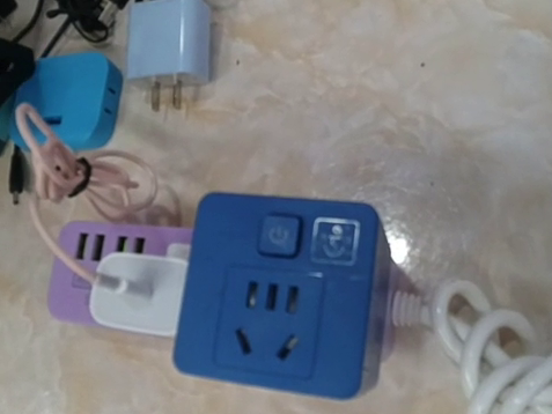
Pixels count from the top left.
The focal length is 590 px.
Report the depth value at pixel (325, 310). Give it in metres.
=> 0.172 m.
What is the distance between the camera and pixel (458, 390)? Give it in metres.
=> 0.237 m.
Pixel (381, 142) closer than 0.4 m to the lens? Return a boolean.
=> True
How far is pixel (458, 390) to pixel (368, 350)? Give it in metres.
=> 0.090 m.
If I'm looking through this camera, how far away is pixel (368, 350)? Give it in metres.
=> 0.170 m.
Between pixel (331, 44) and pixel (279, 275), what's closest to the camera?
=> Pixel (279, 275).
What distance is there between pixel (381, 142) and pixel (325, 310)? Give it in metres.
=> 0.124 m.
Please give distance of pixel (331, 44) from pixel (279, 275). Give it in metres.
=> 0.160 m.
